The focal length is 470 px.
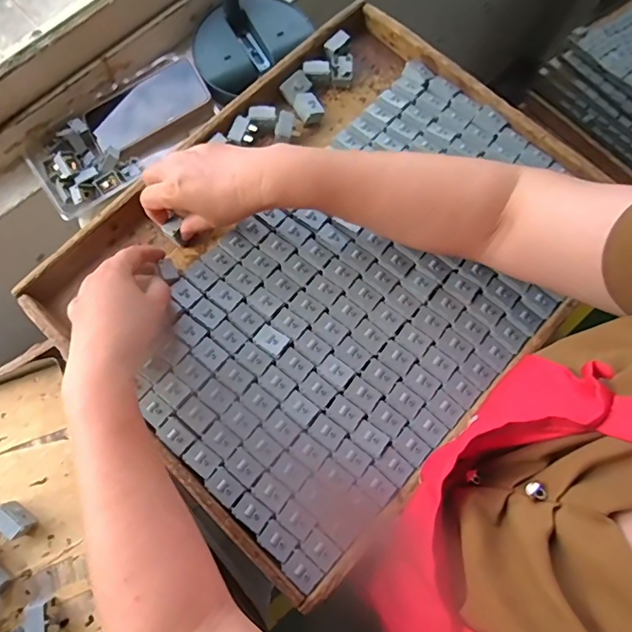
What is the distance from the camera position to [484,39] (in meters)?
1.382

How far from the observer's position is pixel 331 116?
1.737ft

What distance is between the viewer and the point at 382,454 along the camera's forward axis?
0.414 m

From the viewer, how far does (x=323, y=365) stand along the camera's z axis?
1.423ft

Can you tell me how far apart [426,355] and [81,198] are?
1.488 ft

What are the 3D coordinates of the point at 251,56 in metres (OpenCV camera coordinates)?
(-0.089, -0.357, 0.642)

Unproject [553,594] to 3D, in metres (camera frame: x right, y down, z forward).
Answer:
(0.104, 0.123, 0.208)

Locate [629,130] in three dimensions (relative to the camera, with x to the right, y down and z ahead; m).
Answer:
(0.714, -0.423, 1.077)

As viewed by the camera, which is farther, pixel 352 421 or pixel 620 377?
pixel 352 421

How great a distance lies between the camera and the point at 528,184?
0.364 metres

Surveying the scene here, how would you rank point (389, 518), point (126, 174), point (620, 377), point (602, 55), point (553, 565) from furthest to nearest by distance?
point (602, 55)
point (126, 174)
point (389, 518)
point (620, 377)
point (553, 565)

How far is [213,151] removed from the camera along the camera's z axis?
1.341ft

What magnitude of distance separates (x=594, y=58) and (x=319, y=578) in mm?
1176

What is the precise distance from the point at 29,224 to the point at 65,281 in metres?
0.274

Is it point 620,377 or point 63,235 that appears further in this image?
point 63,235

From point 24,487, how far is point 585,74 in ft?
4.250

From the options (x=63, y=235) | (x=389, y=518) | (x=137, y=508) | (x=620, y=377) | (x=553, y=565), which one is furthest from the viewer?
(x=63, y=235)

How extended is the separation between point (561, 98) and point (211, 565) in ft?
4.197

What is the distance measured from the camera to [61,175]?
580 mm

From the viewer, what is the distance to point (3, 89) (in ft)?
1.751

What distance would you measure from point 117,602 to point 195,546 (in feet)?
0.193

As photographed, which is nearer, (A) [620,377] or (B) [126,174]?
(A) [620,377]

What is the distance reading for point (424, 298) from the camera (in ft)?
1.470
